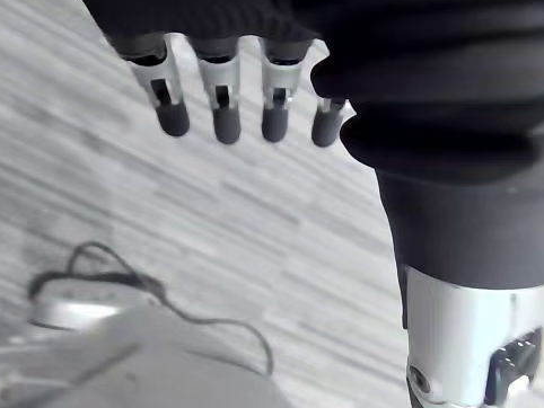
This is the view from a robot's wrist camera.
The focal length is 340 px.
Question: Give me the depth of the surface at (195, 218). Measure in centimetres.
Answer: That's 68.8 cm.

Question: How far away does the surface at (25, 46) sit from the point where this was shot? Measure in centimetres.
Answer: I'd estimate 60.3 cm.

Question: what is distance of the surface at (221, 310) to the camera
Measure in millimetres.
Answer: It's about 698 mm away.

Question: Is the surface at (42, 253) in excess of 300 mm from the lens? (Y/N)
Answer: Y.

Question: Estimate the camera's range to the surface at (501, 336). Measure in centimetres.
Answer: Somewhere near 9.7 cm.

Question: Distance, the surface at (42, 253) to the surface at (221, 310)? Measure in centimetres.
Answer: The distance is about 35.0 cm.

